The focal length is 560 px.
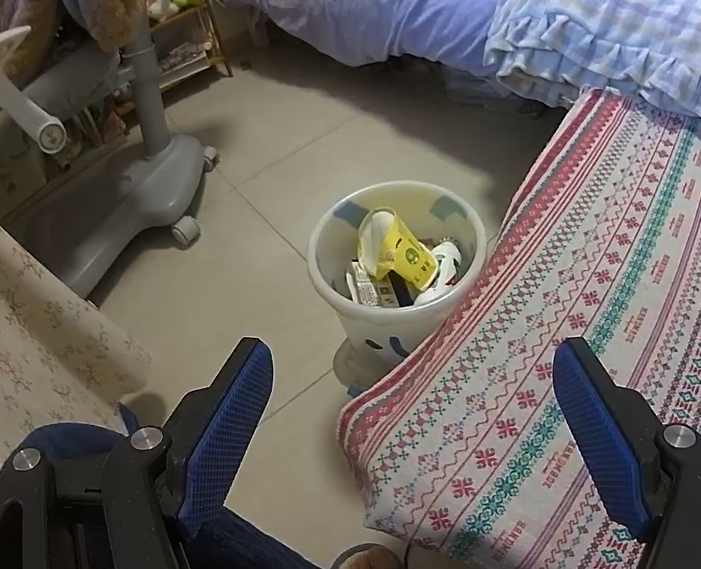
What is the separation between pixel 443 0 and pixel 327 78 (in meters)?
0.730

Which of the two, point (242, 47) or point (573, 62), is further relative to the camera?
point (242, 47)

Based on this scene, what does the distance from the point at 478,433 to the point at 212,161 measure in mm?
1117

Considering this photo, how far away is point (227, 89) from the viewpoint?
165.1 centimetres

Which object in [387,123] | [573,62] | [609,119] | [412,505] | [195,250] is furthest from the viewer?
[387,123]

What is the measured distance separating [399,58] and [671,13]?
1017 mm

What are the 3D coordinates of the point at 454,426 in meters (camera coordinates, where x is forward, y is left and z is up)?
(0.312, -0.069, -0.101)

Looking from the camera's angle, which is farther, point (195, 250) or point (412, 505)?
point (195, 250)

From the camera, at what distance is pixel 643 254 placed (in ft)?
1.195

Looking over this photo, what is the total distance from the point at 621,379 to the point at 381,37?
997mm

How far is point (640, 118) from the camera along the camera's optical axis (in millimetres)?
496

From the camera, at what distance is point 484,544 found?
260mm

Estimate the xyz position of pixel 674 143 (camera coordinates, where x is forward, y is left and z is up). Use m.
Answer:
(0.453, -0.392, 0.164)

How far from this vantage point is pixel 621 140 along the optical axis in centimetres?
47.7

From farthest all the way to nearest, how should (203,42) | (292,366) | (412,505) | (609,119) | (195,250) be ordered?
(203,42)
(195,250)
(292,366)
(609,119)
(412,505)

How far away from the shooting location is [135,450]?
0.070m

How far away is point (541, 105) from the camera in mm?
1070

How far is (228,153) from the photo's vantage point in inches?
50.68

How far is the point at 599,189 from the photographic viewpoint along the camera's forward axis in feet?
1.415

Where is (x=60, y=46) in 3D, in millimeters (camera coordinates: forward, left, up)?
(716, 602, 441)

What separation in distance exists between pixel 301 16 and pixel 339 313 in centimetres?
112.2

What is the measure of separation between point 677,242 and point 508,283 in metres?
0.174

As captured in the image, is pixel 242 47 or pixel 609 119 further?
pixel 242 47
